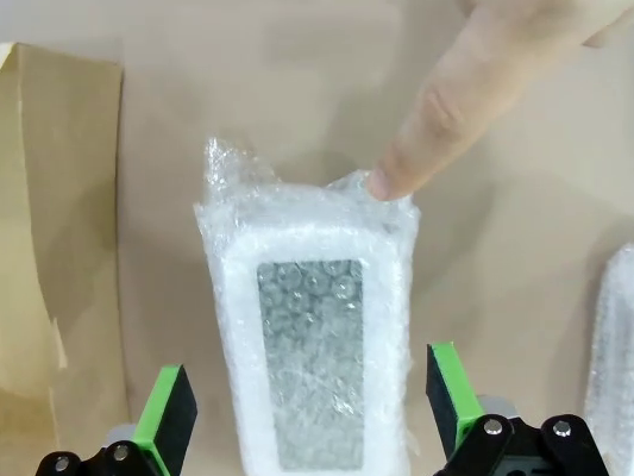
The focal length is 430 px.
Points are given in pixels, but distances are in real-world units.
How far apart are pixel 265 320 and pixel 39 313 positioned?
0.557ft

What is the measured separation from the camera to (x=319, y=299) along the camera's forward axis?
0.549ft

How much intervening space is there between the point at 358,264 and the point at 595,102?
16.7 cm

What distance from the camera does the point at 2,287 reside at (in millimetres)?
229

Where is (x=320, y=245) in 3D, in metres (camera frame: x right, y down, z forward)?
(0.001, 0.003, 0.160)

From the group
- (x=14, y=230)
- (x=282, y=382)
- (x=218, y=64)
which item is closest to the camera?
(x=282, y=382)

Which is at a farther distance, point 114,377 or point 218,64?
point 114,377

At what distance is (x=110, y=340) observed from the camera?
221mm

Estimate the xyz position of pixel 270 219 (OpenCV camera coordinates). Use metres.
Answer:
(-0.017, -0.007, 0.160)

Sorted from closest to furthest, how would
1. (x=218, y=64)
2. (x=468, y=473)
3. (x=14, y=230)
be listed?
(x=468, y=473), (x=218, y=64), (x=14, y=230)

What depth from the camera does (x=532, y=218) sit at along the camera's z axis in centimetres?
21.4

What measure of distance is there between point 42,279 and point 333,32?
171 millimetres

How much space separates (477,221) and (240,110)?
13.3 centimetres

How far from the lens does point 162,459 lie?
0.099m

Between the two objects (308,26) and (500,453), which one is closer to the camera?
(500,453)

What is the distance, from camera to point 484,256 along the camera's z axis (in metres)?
0.220

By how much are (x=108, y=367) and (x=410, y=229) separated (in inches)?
7.17

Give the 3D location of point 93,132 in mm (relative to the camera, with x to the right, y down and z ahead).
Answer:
(-104, -50, 179)

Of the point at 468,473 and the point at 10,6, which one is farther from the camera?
the point at 10,6

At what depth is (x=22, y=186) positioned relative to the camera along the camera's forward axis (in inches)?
8.38

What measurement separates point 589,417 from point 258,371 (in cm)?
22.4

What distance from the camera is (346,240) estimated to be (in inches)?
6.28

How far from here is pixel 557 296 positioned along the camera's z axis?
225 mm
